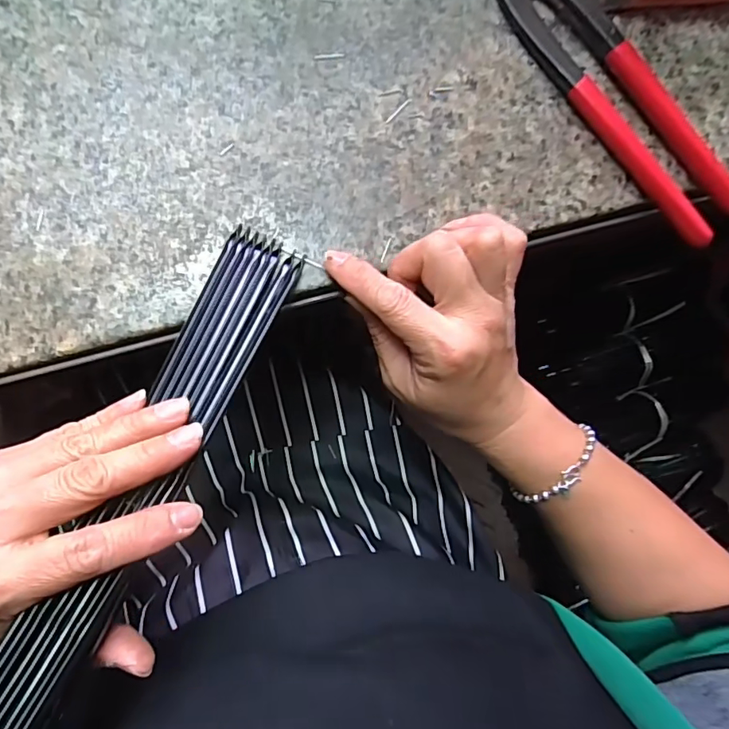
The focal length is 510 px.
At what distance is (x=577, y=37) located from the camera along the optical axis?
0.986 ft

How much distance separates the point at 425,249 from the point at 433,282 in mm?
16

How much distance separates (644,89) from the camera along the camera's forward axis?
0.29 meters

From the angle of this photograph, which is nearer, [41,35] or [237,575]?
[41,35]

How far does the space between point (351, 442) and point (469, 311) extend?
221mm

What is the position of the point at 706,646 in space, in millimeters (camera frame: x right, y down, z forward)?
(180, 151, 278)

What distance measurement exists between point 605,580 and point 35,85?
40.6 cm

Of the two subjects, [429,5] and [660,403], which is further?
[660,403]

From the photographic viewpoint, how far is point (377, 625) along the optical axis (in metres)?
0.26

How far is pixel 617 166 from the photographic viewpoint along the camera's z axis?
0.30 m

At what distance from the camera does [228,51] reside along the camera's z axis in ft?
0.89

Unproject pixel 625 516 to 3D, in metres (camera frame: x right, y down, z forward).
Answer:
(0.144, 0.086, 0.296)

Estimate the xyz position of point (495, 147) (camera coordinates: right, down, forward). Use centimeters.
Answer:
(6.6, -11.1, 29.1)

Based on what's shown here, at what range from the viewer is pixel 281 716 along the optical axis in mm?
196

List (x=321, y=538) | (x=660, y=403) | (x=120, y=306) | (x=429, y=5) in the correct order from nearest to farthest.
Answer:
(x=120, y=306) → (x=429, y=5) → (x=321, y=538) → (x=660, y=403)

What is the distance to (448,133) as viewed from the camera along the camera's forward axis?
0.29 m

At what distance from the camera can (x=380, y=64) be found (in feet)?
0.93

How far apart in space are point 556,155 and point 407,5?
4.28 inches

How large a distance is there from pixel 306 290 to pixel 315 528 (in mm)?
175

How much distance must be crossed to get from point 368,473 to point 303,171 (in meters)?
0.25

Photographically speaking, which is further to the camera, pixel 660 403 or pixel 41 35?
pixel 660 403

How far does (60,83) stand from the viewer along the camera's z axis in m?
0.26

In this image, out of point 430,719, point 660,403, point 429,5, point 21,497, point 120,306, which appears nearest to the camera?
point 21,497
